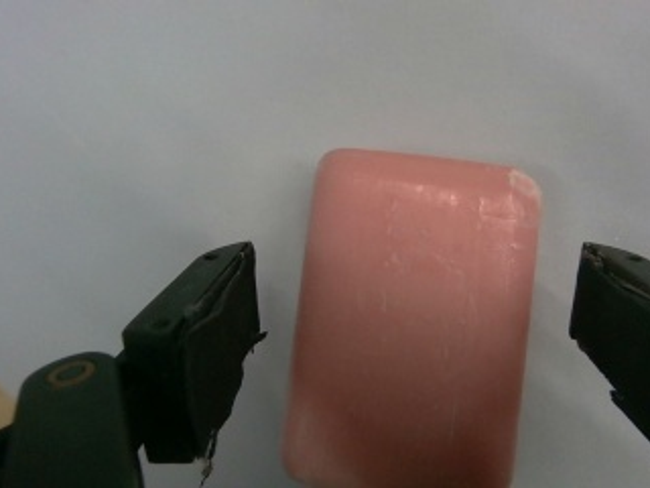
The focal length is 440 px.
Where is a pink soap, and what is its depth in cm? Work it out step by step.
Pixel: (417, 283)
Endpoints: (299, 314), (526, 338)
Size in pixels = √((526 - 299)² + (338 - 314)²) = 228 px
True size ≈ 4.8 cm
Distance from the camera = focal length × true size / size in pixels = 440 × 4.8 / 228 = 9.3 cm
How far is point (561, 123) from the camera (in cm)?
12.5
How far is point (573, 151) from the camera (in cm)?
12.4
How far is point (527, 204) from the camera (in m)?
0.095
